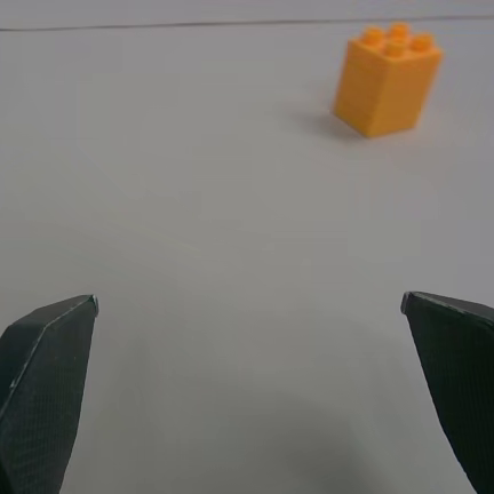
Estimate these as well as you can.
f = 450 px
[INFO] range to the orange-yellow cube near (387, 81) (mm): 189
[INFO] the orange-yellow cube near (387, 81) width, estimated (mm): 40
